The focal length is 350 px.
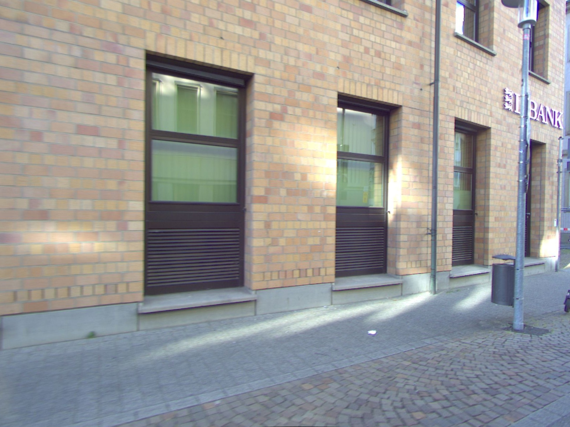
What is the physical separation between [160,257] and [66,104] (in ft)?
7.08

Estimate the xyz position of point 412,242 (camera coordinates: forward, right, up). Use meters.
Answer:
(6.79, 2.51, -0.55)

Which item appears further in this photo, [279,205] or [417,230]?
[417,230]

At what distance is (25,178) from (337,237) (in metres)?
4.54

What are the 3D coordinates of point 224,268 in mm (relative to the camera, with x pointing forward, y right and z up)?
(5468, -926, -820)

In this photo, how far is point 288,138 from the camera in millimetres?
5513

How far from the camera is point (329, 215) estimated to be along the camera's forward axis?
19.4 ft

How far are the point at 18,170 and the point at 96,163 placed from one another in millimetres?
748

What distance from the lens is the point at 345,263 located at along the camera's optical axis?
6529mm

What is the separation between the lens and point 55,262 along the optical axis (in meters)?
4.19

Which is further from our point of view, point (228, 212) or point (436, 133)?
point (436, 133)

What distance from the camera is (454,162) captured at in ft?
27.5

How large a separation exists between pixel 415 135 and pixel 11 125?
6201 mm

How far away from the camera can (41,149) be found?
413cm

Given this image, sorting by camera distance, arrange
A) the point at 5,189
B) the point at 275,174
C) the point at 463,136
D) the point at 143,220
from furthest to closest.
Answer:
the point at 463,136 > the point at 275,174 > the point at 143,220 > the point at 5,189

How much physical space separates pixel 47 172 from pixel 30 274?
1.12m

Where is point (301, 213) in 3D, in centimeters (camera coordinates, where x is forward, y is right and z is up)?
(564, 27, 0)

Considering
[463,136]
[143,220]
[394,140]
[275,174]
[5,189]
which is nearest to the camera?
[5,189]

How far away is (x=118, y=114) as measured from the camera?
443cm

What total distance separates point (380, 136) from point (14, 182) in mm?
5835

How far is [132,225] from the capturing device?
4557mm

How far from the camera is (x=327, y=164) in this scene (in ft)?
19.2

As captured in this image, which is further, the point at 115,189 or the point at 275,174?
the point at 275,174
